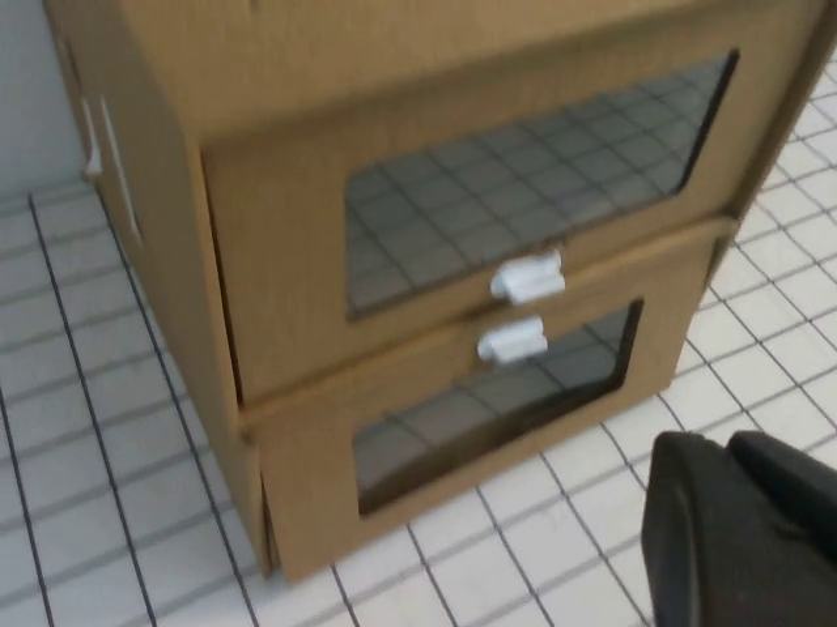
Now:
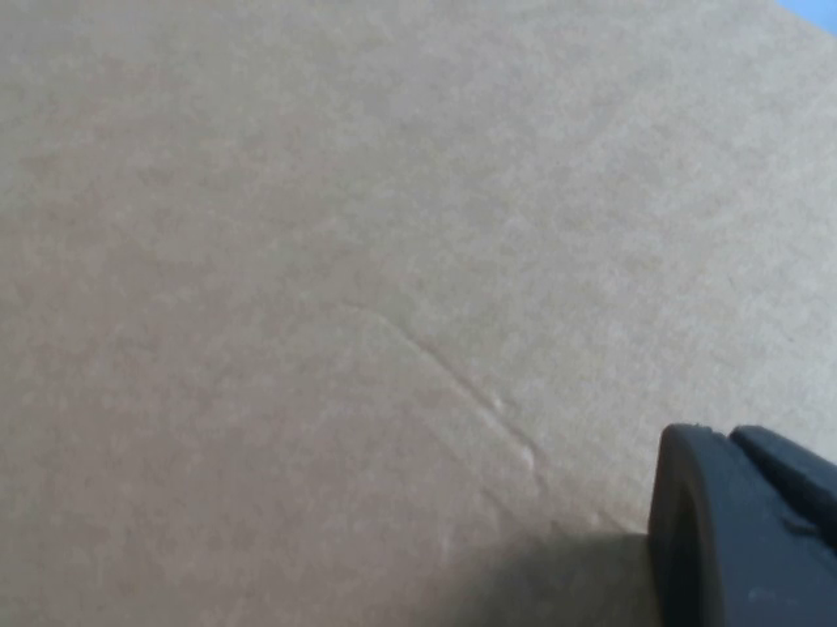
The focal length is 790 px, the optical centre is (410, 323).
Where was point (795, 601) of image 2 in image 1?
on the gripper
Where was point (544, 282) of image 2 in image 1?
out of view
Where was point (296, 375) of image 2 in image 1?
out of view
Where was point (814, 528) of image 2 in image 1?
on the gripper
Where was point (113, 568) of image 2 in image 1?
out of view
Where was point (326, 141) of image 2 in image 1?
out of view
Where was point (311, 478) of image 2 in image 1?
out of view
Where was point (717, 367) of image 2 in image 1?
out of view
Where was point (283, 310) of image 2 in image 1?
out of view
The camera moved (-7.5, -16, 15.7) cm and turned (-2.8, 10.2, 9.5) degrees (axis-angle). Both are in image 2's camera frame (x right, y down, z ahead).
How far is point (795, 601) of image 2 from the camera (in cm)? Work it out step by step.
Match in image 1: it moves with the camera, so can't triangulate
Depth ≈ 6.6 cm
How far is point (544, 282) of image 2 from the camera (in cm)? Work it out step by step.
Match in image 1: out of view, so can't triangulate
Depth ≈ 15.5 cm
